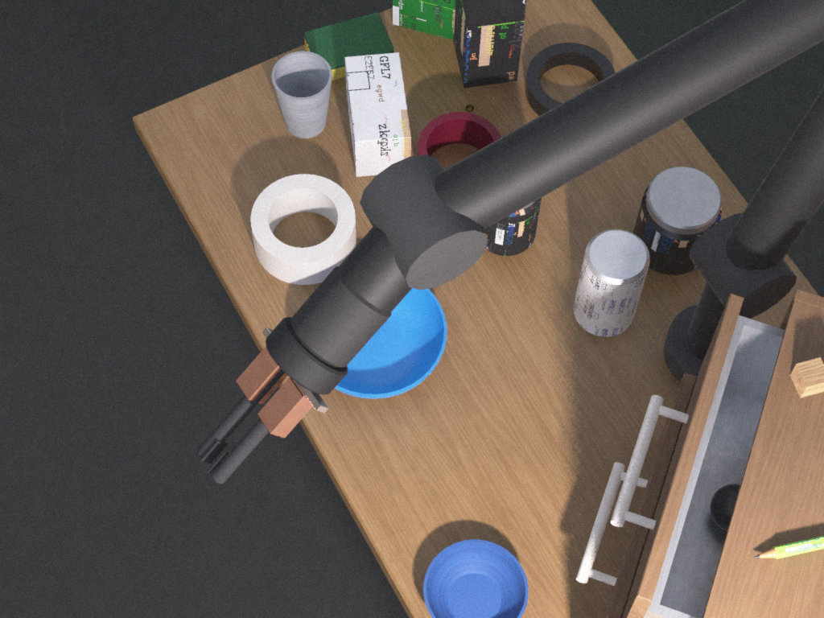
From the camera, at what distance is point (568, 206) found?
1.707 meters

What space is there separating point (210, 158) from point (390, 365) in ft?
1.110

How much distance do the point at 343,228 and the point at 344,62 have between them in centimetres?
24.3

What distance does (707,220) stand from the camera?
5.198 feet

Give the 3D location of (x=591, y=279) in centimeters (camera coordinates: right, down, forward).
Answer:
(18.3, -3.0, 153.9)

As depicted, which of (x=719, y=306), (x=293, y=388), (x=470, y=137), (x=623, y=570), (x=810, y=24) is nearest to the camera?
(x=810, y=24)

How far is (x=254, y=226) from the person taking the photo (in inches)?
64.31

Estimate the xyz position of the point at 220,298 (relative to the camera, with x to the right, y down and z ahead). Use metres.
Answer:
(-0.342, -0.019, 2.690)

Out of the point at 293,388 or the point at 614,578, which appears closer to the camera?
the point at 293,388

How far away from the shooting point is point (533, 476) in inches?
61.01

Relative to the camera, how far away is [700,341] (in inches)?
61.10

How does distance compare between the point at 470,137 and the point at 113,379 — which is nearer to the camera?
the point at 470,137

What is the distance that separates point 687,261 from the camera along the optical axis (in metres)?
1.634

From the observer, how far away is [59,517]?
2489mm

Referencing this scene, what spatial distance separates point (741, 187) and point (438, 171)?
1.758 meters

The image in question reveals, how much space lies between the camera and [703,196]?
5.243ft

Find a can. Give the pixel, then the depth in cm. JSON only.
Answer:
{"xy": [611, 282], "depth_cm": 152.3}

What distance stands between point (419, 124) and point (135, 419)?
1.030 meters
